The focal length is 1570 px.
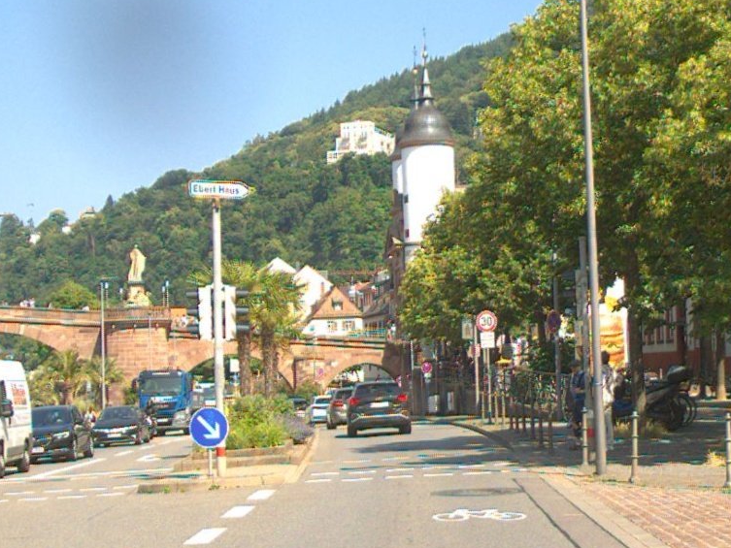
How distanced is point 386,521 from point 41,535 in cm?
382

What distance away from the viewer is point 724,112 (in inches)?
913

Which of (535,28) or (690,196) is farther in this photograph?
(535,28)

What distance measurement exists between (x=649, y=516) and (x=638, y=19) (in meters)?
10.3

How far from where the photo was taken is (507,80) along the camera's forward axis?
1193 inches

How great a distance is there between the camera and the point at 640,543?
13.6m

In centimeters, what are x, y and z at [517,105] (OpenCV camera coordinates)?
(285, -299, 2929)

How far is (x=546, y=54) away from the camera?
99.7 feet

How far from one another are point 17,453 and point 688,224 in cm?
1638

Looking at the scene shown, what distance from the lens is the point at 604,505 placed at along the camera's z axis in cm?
1734

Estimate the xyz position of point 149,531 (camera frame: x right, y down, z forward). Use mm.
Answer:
(-2348, 2663, 17032)

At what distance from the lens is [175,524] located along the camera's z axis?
17.6 m

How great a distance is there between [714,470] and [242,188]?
9.22m

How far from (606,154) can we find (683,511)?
9461 mm

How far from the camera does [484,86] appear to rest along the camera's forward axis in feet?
99.3

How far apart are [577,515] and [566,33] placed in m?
16.1

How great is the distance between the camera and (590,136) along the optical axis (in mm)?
22395

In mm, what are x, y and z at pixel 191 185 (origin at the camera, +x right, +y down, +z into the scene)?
(-2870, -1381, 26208)

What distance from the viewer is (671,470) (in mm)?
22692
